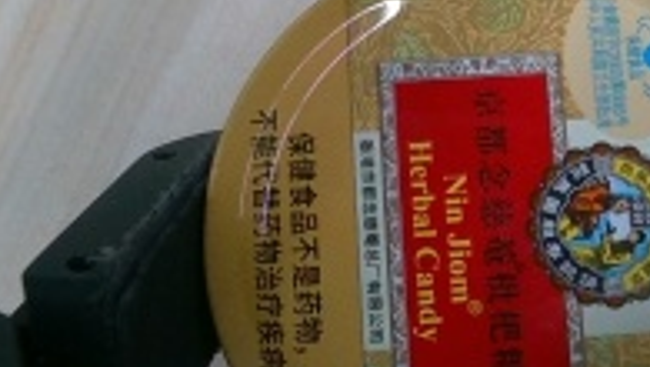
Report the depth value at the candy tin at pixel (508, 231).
2.9 in.
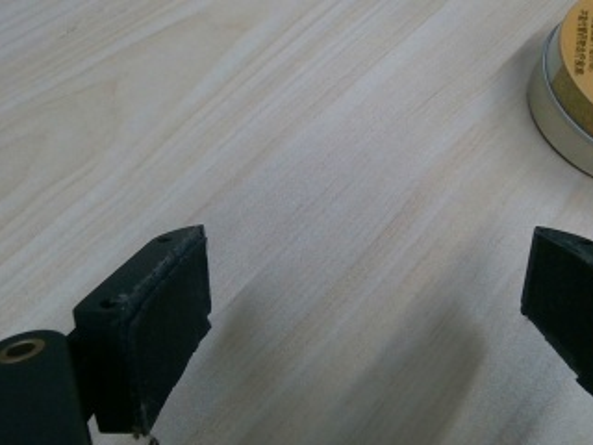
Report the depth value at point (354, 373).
4.3 in.
